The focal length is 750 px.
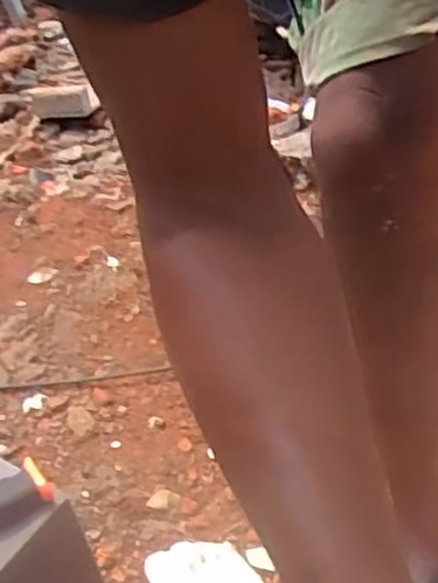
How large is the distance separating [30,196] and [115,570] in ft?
3.245

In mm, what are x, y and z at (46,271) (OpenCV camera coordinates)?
(-301, -33, 1315)

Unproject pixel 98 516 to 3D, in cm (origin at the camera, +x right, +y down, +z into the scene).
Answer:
(-14.5, 27.0, 87.4)

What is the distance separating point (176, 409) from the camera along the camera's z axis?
1.004 metres

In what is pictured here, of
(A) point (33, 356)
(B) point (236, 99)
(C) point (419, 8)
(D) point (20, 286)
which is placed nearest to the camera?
(B) point (236, 99)

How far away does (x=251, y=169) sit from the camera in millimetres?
336

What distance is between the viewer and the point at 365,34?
19.94 inches

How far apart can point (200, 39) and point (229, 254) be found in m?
0.087

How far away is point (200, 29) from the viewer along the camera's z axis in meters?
0.318

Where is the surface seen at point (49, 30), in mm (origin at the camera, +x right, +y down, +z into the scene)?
(-602, -912, 2791)

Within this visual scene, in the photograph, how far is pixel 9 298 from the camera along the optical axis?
1.254 metres

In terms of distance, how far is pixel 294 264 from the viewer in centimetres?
34.1

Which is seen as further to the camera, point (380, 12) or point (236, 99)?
point (380, 12)

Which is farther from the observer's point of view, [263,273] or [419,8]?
[419,8]

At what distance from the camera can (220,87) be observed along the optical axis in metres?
0.326

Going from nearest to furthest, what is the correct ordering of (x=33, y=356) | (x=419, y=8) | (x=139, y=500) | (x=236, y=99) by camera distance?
(x=236, y=99), (x=419, y=8), (x=139, y=500), (x=33, y=356)

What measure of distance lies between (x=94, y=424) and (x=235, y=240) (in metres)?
0.718

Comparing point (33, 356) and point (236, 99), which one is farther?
point (33, 356)

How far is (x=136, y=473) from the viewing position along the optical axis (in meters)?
0.926

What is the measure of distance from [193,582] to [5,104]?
180.4 cm

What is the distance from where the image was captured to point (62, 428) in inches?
39.35

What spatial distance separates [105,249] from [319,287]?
104.8 cm

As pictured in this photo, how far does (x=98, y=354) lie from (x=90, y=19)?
838 mm
